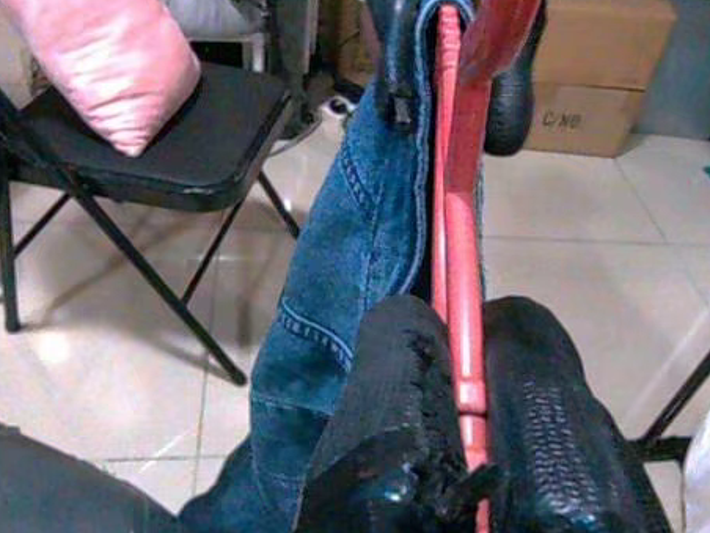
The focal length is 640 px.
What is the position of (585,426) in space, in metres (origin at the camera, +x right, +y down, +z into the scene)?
(0.024, 0.017, 0.064)

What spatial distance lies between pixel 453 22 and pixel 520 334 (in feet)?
0.29

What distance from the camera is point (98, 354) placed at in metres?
1.07

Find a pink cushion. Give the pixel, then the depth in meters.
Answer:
(66, 2), 0.828 meters

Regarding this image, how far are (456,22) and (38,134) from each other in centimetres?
85.4

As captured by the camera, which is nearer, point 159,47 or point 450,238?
point 450,238

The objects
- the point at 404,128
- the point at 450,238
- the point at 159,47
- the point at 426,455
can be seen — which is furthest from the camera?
the point at 159,47

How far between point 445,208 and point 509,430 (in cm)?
4.0

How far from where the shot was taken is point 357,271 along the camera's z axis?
217mm

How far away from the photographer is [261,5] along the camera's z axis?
4.342 feet

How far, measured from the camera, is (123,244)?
929 mm

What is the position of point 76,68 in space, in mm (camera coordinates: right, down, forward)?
(-360, -257, 862)

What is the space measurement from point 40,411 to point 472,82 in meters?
1.06

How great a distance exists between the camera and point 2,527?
30.9 cm

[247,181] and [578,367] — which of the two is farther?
[247,181]

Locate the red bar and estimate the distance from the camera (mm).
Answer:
(461, 316), 82 mm

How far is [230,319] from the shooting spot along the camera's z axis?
114.4 cm

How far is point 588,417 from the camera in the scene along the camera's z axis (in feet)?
0.21

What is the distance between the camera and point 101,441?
38.06 inches

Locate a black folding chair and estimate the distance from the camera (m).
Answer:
(230, 136), 0.946 m
